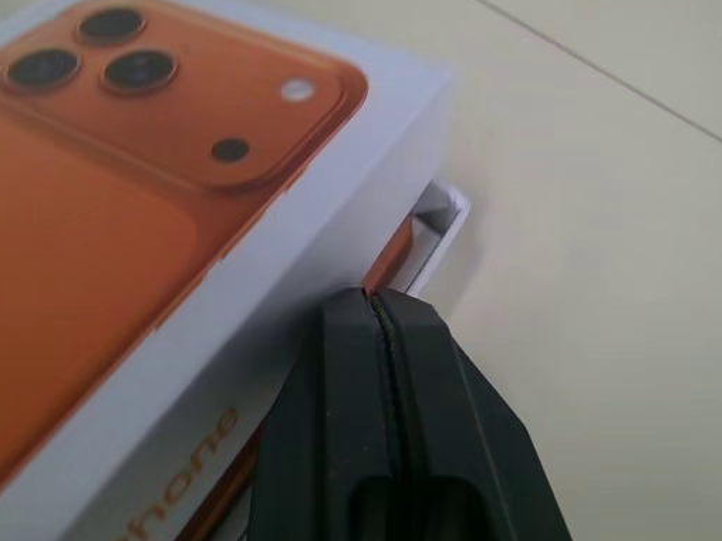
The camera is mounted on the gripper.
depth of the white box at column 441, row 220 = 14.4cm.
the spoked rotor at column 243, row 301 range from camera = No spoked rotor in this image.
